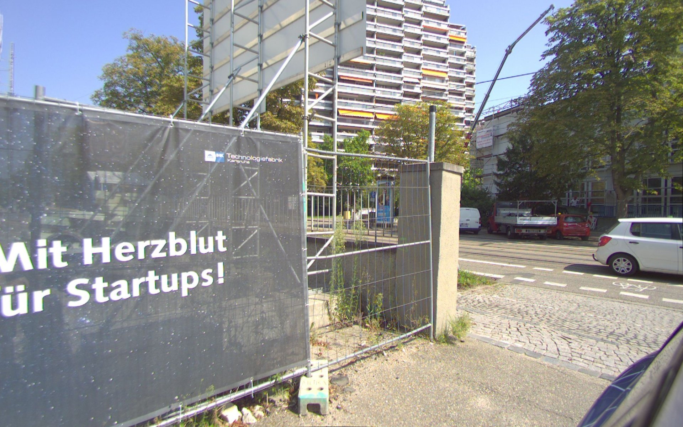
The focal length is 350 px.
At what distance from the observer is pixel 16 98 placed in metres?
1.76

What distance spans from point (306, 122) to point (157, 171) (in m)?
2.55

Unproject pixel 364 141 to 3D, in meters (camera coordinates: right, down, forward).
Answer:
(4.09, -9.65, 51.84)

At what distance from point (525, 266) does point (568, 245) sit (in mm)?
8227

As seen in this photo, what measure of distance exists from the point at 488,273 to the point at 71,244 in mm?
9513

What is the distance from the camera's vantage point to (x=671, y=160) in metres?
20.6

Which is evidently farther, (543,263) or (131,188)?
(543,263)

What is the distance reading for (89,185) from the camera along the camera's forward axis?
76.4 inches

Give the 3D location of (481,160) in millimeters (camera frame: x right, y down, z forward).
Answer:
(16956, -5554, 41378)

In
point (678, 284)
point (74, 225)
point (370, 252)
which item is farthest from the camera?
point (678, 284)

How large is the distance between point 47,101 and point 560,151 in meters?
26.1

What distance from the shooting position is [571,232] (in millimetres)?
19856

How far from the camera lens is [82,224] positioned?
1.91m

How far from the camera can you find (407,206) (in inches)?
169

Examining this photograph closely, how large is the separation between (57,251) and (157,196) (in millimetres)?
564

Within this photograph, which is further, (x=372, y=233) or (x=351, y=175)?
(x=351, y=175)

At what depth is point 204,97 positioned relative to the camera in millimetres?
2251

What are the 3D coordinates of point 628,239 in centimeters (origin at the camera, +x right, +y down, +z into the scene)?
(750, 74, 909)

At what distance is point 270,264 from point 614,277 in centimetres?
847

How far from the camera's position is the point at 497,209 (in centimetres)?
2331

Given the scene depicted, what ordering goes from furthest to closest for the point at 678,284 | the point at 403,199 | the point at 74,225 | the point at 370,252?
the point at 678,284
the point at 370,252
the point at 403,199
the point at 74,225

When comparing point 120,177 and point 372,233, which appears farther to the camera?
point 372,233

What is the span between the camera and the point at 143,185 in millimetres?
2124
